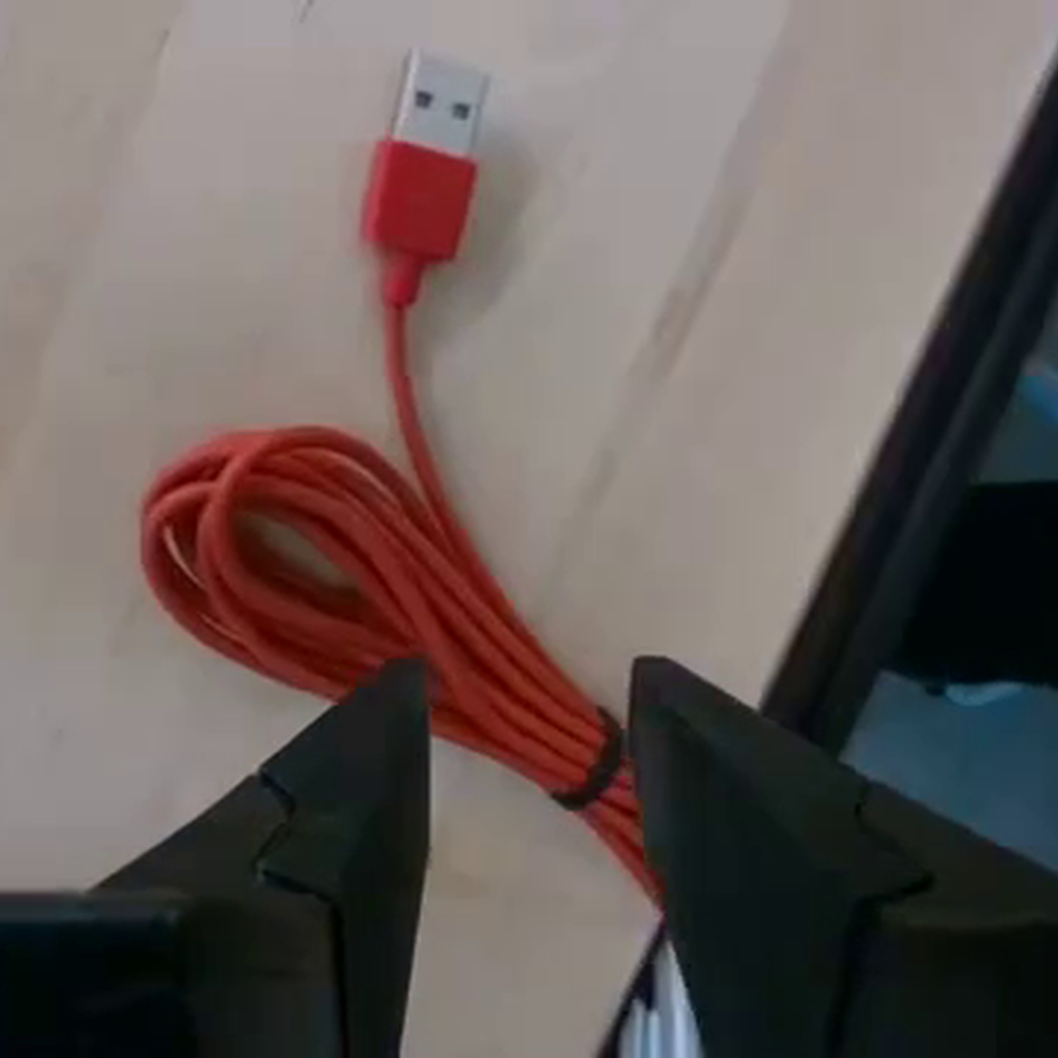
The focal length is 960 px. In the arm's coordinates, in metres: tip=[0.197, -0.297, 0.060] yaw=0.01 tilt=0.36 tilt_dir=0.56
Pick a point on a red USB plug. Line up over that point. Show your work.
Red USB plug: at (421, 177)
Spot straight below the gripper: (412, 611)
Gap right in the image ≈ 0.003 m
Gap up in the image ≈ 0.067 m
Image right, in the arm's axes = (cos(yaw), sin(yaw)) = (cos(0.01), sin(0.01)) = (1.000, 0.010)
Image up, in the arm's axes = (-sin(yaw), cos(yaw)) = (-0.010, 1.000)
Move = gap right * image right + gap up * image up = 0.003 * (1.000, 0.010) + 0.067 * (-0.010, 1.000) = (0.002, 0.067) m
New position = tip + move = (0.197, -0.297) + (0.002, 0.067) = (0.199, -0.230) m
Distance to move = sqrt(0.002^2 + 0.067^2) = 0.067 m
Lined up before moving (within 0.02 m)? 0.067 >= 0.02, so no
